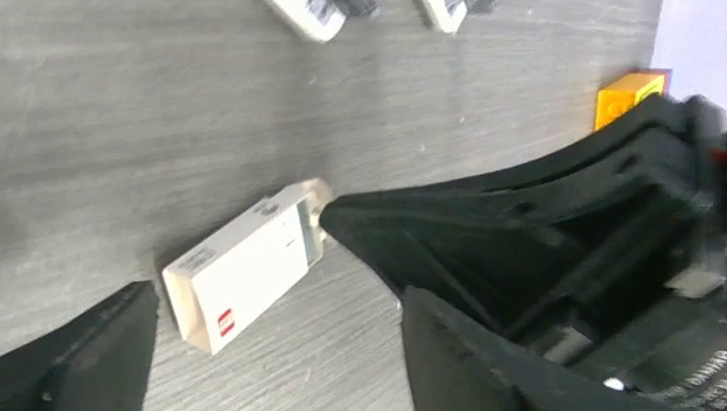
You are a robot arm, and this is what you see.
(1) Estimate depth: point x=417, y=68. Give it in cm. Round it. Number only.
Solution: 30
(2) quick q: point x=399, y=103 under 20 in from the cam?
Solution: Yes
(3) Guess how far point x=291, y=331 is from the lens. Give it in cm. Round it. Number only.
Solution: 26
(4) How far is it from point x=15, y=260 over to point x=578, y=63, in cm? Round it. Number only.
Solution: 46
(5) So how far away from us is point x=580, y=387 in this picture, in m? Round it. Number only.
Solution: 0.09
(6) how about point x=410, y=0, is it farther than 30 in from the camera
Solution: No
